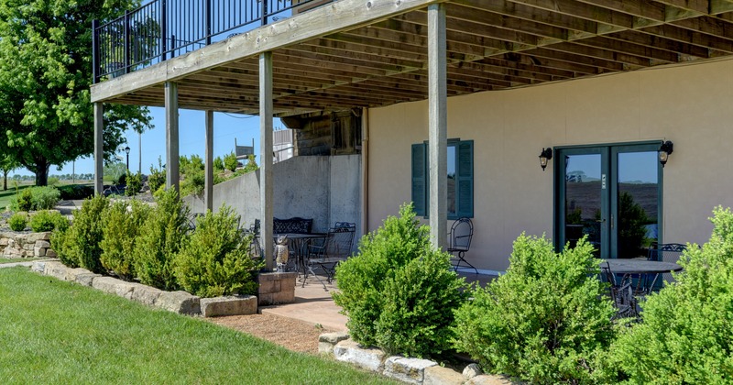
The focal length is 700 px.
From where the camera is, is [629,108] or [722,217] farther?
[629,108]

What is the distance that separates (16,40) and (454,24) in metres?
21.2

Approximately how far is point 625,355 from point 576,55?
203 inches

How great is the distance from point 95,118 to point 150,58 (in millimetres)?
2087

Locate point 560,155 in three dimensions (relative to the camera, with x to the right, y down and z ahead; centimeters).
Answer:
(258, -49, 928)

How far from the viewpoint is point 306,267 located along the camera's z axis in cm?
956

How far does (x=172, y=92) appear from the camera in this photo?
9188mm

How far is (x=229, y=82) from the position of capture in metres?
9.62

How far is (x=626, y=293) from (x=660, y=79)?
123 inches

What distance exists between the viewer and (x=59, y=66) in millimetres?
22172

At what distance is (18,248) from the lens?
12812 mm

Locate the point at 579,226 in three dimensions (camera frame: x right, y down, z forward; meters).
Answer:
(2.77, 0.45, 9.06)

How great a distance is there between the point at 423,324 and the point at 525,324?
101 centimetres

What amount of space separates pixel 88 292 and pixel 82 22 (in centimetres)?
1786

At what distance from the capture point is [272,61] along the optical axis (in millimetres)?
7914

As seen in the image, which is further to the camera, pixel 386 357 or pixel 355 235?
pixel 355 235

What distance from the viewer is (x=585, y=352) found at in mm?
3895

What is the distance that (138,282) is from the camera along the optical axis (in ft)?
28.5

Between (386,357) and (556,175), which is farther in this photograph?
(556,175)

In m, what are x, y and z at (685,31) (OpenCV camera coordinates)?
(3.23, -1.62, 7.03)

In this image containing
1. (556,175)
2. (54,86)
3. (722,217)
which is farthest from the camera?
(54,86)

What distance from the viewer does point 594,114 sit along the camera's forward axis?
8836 mm

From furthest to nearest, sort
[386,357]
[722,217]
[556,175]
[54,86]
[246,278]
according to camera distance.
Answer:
[54,86] > [556,175] > [246,278] > [386,357] > [722,217]
